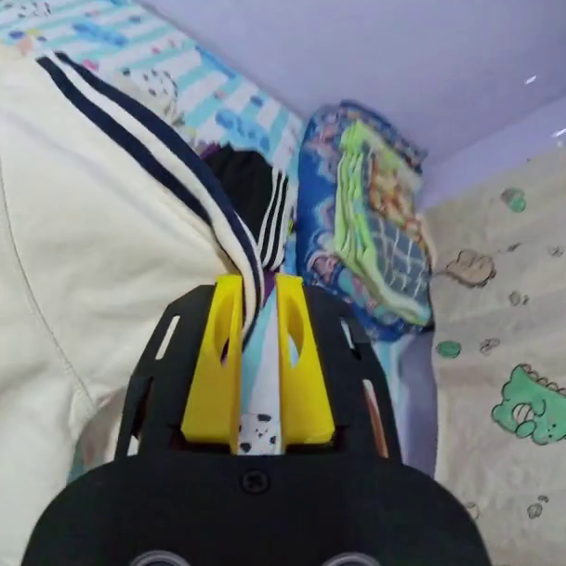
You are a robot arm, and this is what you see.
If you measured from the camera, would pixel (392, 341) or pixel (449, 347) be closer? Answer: Pixel (449, 347)
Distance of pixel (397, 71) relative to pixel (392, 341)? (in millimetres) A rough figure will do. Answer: About 1140 mm
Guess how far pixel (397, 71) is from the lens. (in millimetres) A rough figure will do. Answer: About 871 mm
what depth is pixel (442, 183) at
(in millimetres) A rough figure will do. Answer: About 1086 mm
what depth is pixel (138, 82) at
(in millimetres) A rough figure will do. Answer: About 575 mm
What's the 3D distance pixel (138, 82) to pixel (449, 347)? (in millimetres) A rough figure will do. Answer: About 1181 mm
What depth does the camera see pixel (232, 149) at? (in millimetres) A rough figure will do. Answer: About 623 mm
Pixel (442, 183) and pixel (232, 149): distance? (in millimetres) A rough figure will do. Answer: About 1021 mm
